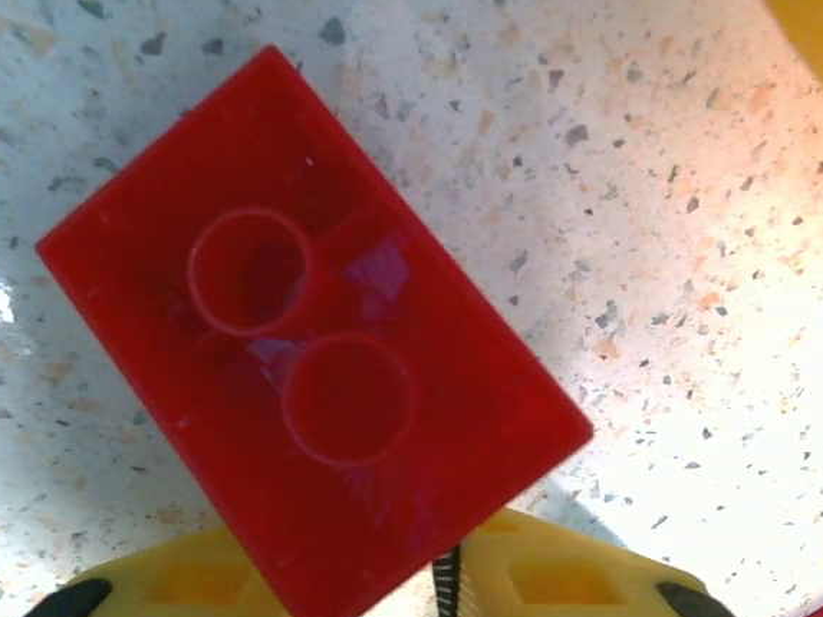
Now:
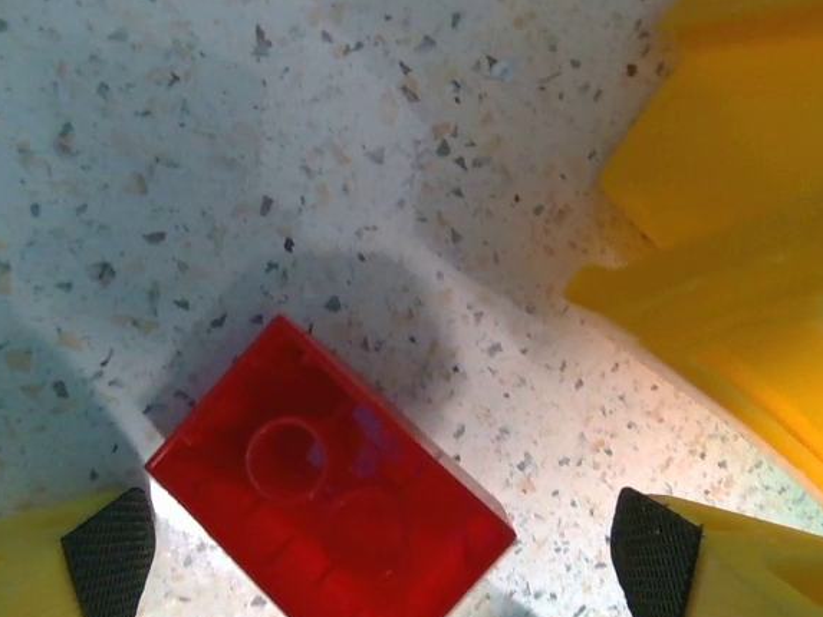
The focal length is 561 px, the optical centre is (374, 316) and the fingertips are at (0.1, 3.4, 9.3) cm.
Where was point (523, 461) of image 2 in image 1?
[605, 313]
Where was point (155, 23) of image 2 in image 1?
out of view
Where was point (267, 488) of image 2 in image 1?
[211, 306]
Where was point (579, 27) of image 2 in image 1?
out of view
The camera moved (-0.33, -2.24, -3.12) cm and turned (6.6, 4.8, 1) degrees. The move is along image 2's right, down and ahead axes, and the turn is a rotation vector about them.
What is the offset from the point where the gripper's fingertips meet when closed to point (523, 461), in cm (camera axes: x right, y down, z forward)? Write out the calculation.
Match in image 1: (605, 313)
Lens distortion: small
With the camera's turn undone = (605, 313) rotated by (-6.6, -4.8, -1) degrees = (553, 373)
Shift in y = 373 − 461 = -88 px
Pixels from centre = 373 − 316 = 57 px
Depth = (focal length × move down − pixels from centre × move ahead) / shift = (561 × (-2.24) − 57 × (-3.12)) / (-88) = (-1256.64 − (-177.84)) / (-88) = -1078.8 / (-88) = 12.3 cm
Right of the camera = (x − centre x) × depth / focal length = (523 − 374) × 12.3 / 561 = 3.3 cm
Down from the camera = (y − centre y) × depth / focal length = (461 − 316) × 12.3 / 561 = 3.2 cm
From the fingertips = (right, down, depth) − fingertips = (3.3, 3.2, 12.3) − (0.1, 3.4, 9.3) = (3.2, -0.2, 3.0) cm
If I closed now, would that point be between the fingertips? no
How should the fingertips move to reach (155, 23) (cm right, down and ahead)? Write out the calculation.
Match in image 1: out of view, so can't triangulate
Depth by eye ≈ 7.5 cm
Right of the camera = (x − centre x) × depth / focal length = (155 − 374) × 7.5 / 561 = -2.9 cm
Down from the camera = (y − centre y) × depth / focal length = (23 − 316) × 7.5 / 561 = -3.9 cm
From the fingertips = (right, down, depth) − fingertips = (-2.9, -3.9, 7.5) − (0.1, 3.4, 9.3) = (-3.0, -7.3, -1.8) cm
If I closed now, would that point be between the fingertips? no
